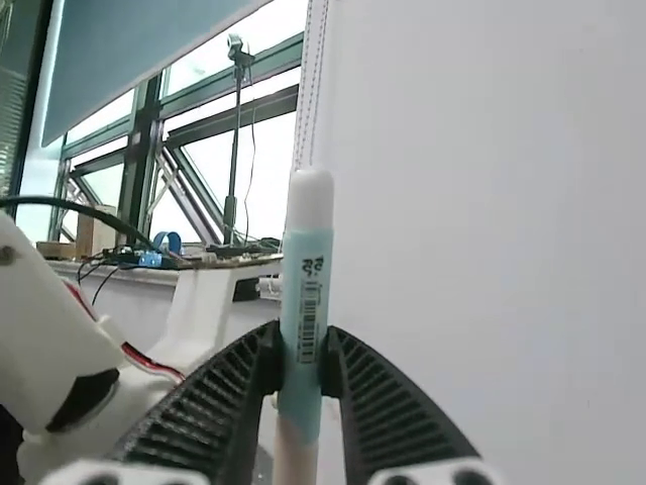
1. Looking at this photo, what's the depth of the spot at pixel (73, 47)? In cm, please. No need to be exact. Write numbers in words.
two hundred five centimetres
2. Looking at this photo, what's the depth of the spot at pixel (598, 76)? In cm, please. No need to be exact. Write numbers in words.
forty-seven centimetres
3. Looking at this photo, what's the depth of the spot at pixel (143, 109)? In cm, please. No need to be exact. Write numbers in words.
one hundred seventy-eight centimetres
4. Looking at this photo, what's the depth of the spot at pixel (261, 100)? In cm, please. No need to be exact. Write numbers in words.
one hundred twenty-six centimetres
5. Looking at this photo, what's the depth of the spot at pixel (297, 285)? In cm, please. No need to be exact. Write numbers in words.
twelve centimetres
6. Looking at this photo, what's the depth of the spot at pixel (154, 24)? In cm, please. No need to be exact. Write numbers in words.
one hundred forty-seven centimetres
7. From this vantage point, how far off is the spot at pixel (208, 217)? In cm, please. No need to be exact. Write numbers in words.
one hundred forty centimetres
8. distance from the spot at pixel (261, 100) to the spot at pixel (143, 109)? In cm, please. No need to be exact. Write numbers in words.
seventy-six centimetres
